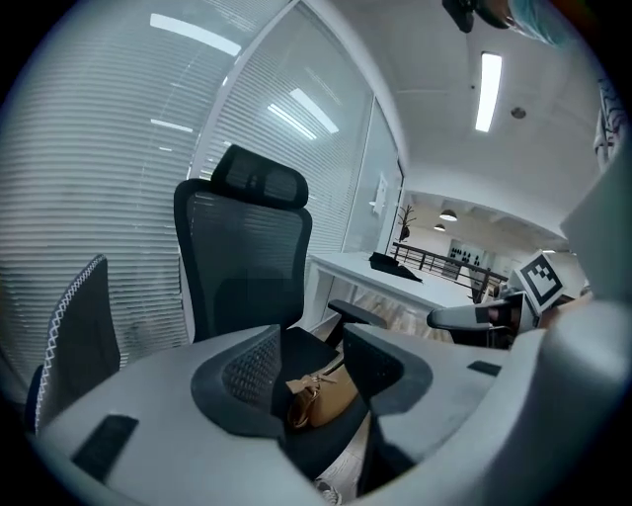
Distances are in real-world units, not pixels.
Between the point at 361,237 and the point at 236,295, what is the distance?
1.415 meters

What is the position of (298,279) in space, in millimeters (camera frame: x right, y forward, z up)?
(-73, 644, -121)

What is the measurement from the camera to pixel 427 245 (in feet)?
11.289

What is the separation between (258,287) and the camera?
1.642 ft

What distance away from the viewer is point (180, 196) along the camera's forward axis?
1.008 ft

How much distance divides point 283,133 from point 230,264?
0.612m

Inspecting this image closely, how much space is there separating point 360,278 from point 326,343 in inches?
14.02

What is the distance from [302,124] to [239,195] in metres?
0.536

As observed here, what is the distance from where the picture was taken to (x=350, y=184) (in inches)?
44.10

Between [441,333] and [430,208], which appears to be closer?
[441,333]

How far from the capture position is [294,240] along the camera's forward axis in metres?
0.629

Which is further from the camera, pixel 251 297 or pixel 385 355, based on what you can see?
pixel 251 297

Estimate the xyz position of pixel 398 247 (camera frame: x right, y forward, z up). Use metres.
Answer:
(1.741, 2.898, 0.086)

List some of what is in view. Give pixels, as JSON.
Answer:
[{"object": "bag", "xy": [323, 397]}]

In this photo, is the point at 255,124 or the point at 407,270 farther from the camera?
the point at 407,270

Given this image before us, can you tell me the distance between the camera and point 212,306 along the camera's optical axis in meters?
0.379

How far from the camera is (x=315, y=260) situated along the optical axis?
0.922m

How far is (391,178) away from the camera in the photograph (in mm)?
1960
